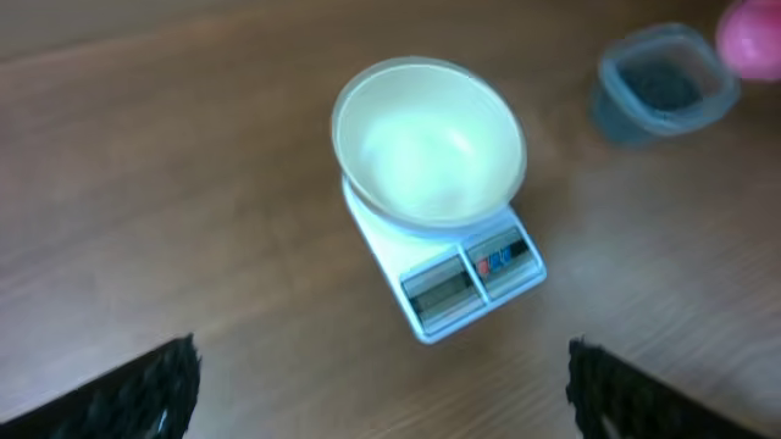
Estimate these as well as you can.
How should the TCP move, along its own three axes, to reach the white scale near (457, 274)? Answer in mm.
right 63; down 143; forward 250
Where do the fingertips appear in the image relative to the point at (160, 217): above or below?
Below.
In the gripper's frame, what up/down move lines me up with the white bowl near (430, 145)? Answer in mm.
down 39
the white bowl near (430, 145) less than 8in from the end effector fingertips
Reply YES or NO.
NO.
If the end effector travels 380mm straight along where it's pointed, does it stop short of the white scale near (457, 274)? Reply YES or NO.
NO.
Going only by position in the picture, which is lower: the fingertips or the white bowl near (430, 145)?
The fingertips.
